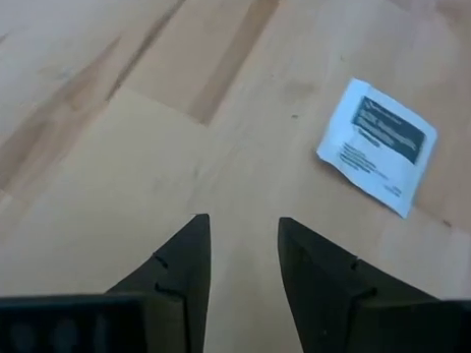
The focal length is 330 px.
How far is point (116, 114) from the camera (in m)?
0.141
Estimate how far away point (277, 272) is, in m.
0.129
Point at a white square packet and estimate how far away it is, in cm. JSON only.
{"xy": [379, 139], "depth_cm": 15.9}
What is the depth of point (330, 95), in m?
0.165
